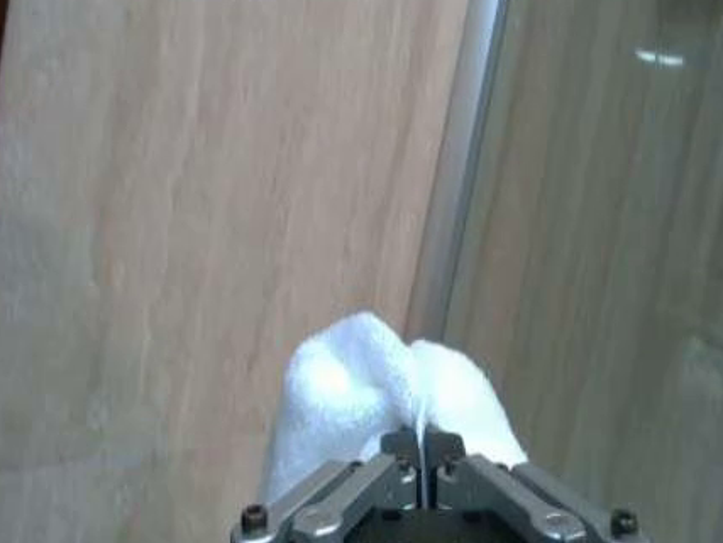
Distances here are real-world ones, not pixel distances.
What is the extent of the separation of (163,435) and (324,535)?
38.1cm

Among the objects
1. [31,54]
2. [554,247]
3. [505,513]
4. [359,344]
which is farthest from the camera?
[554,247]

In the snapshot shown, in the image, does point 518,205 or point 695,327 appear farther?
point 518,205

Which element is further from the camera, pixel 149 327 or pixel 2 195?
pixel 149 327

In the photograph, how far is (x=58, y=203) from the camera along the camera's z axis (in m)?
0.38

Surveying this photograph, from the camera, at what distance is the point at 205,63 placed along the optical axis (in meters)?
0.43

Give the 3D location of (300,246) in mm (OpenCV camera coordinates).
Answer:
(-60, -19, 542)

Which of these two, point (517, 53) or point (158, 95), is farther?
point (517, 53)

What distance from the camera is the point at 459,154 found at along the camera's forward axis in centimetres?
67.4

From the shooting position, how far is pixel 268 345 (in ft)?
1.76

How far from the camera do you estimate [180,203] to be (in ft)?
1.45

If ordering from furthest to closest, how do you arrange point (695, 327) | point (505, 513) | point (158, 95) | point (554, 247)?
point (554, 247)
point (695, 327)
point (158, 95)
point (505, 513)

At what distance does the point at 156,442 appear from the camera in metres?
0.47

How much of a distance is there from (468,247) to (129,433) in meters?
0.41

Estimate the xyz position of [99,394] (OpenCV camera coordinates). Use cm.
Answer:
(-19.6, 6.9, 42.3)

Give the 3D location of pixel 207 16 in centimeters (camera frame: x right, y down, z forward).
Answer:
(-11.8, -14.7, 42.8)

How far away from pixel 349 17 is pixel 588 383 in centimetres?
37.7

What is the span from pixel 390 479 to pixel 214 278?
13.77 inches

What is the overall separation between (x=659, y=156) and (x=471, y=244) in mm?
219

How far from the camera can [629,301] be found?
563 millimetres

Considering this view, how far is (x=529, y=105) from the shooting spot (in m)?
0.65

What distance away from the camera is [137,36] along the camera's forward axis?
39.4 centimetres

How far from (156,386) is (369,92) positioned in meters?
0.30
